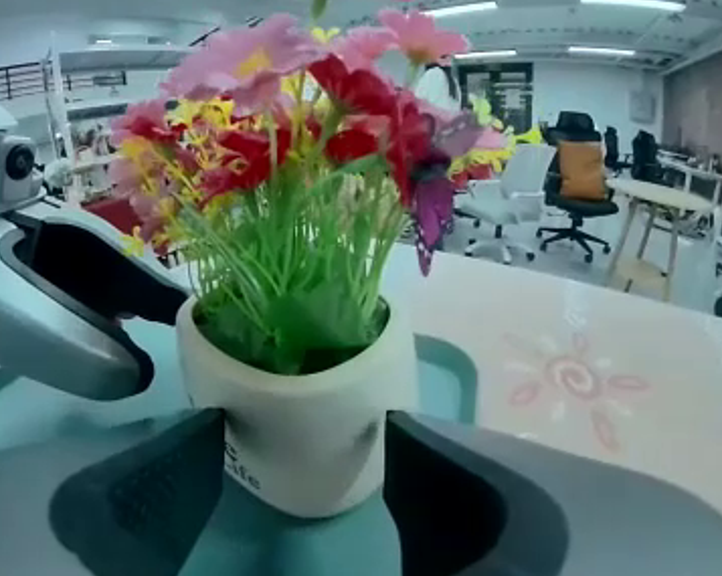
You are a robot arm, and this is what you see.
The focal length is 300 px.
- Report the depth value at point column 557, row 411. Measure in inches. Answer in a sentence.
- In this image, the depth of point column 557, row 411 is roughly 7.1 in.
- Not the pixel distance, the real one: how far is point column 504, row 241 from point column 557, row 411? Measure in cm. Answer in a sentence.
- Point column 504, row 241 and point column 557, row 411 sit about 243.7 cm from each other.
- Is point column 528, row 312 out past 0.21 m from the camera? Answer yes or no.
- Yes.
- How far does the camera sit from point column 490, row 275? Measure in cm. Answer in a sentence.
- Looking through the camera, point column 490, row 275 is about 34.8 cm away.
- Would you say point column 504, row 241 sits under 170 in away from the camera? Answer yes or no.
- Yes.
